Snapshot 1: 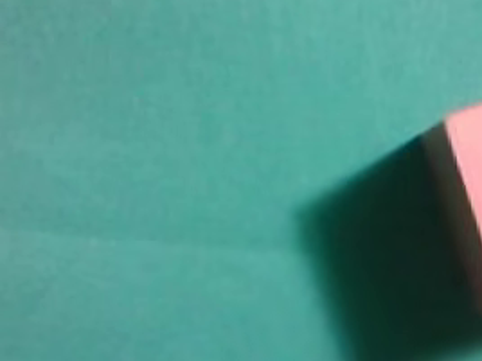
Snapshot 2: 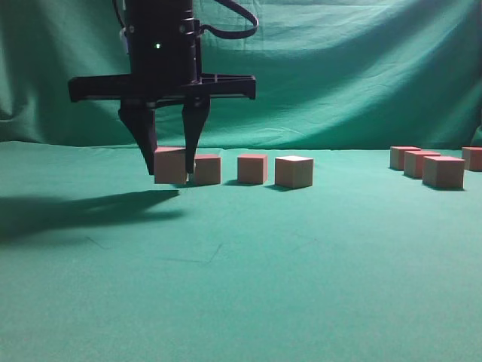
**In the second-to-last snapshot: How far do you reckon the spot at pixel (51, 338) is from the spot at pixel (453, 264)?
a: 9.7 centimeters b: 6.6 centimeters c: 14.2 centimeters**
b

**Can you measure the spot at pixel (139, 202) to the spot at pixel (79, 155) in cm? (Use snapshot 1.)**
1.2 centimeters.

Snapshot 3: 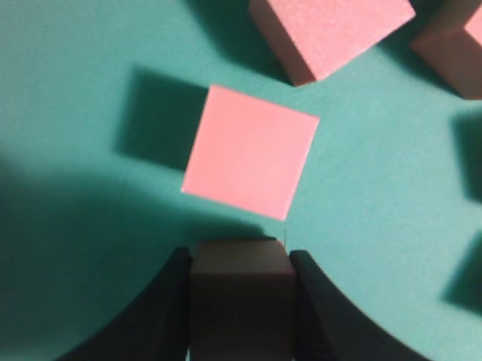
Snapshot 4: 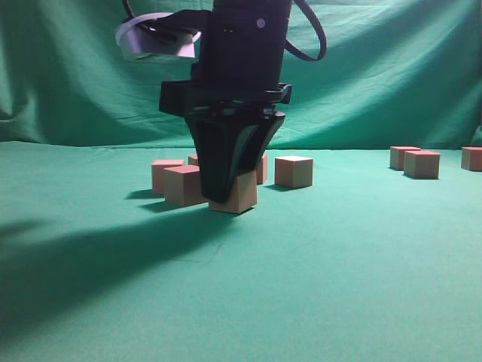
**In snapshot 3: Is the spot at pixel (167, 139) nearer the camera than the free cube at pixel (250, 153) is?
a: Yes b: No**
b

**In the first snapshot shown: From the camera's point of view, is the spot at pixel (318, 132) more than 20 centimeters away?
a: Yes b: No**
b

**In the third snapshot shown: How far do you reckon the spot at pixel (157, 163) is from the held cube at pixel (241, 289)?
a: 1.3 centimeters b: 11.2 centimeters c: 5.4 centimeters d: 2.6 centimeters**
c

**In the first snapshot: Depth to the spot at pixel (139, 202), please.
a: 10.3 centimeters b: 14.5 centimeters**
b

